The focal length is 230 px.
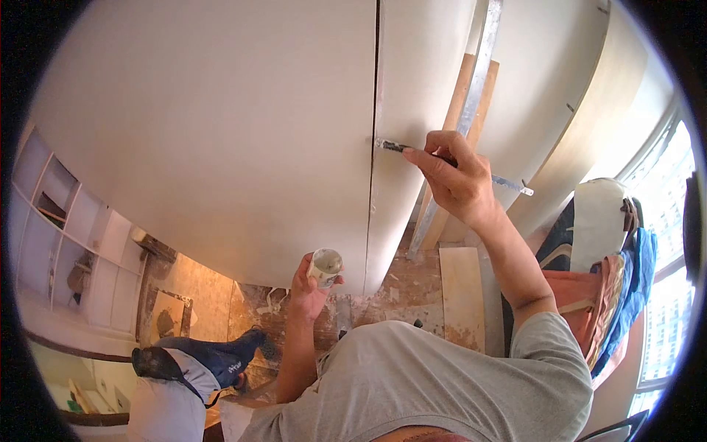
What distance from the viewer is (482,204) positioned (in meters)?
0.249

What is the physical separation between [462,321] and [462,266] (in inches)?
17.32

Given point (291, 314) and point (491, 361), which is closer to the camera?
point (491, 361)

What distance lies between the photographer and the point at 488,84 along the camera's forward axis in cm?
65.8

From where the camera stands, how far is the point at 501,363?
0.232 metres

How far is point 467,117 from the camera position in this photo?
2.427 ft

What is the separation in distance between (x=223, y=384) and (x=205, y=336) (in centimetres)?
103.1

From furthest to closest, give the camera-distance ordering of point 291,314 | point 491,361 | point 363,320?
point 363,320, point 291,314, point 491,361

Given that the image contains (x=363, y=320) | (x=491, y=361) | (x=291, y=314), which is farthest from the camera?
(x=363, y=320)

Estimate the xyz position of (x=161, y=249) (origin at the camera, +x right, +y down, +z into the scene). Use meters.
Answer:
(-1.853, 0.200, 1.577)

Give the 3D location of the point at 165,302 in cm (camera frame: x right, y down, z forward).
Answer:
(-182.7, 71.5, 152.0)

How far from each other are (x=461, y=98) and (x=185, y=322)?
2499mm

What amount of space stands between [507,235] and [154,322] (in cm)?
255.1

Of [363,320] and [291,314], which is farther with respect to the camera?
[363,320]

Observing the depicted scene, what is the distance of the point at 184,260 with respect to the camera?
168.8cm

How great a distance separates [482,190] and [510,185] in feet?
0.465

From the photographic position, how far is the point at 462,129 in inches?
31.60

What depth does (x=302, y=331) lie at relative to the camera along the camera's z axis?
0.445 meters

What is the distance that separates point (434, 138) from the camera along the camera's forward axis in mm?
256

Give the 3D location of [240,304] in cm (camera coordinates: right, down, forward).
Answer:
(-92.7, 61.4, 160.6)

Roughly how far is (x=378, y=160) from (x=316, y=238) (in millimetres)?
1237

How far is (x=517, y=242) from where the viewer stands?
29.8cm

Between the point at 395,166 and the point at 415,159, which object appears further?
the point at 395,166
